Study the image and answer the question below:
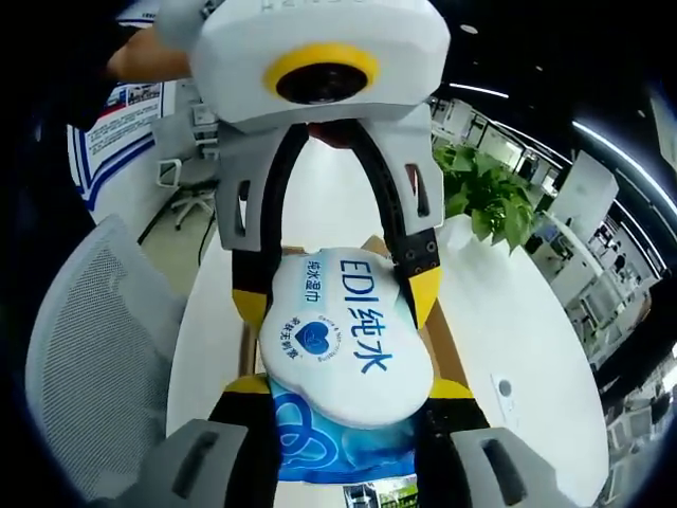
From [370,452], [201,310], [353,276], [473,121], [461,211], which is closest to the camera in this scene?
[370,452]

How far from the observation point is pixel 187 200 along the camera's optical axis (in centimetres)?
156.5

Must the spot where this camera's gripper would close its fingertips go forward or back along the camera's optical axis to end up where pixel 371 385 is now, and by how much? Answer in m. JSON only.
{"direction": "back", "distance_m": 0.052}

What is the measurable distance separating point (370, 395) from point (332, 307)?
0.145ft

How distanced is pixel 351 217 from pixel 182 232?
1642 millimetres

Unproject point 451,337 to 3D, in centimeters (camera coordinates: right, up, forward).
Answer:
(17.4, -11.0, 34.3)

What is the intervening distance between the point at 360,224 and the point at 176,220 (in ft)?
6.12

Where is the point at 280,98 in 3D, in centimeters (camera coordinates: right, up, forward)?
(-2.1, 5.2, 5.0)

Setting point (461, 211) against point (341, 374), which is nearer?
point (341, 374)

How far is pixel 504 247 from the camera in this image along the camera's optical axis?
2.526 feet

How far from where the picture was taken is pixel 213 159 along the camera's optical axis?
1.55 meters

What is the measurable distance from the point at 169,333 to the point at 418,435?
41.3 cm

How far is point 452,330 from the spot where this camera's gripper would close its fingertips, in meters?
0.36

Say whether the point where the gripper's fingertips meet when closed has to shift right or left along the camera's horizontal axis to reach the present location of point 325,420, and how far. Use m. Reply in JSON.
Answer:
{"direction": "left", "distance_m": 0.020}

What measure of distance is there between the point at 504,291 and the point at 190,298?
78.3 cm

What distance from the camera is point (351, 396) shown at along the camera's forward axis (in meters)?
0.07

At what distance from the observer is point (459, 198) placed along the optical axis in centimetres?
45.5

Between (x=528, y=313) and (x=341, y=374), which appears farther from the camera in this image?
(x=528, y=313)

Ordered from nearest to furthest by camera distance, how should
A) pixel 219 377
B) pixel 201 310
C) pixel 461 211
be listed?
1. pixel 219 377
2. pixel 201 310
3. pixel 461 211

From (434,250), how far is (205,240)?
1.81 m

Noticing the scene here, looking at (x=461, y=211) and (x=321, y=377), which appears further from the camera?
(x=461, y=211)

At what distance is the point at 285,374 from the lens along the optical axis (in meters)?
0.08

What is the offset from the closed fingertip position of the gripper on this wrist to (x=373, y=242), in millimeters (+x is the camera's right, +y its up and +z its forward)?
(30, 106, 247)

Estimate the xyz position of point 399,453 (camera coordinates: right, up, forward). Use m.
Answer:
(0.021, -0.074, 0.068)

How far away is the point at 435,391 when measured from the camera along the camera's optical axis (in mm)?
82

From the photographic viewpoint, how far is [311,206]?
61.3 centimetres

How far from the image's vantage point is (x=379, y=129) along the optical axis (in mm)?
79
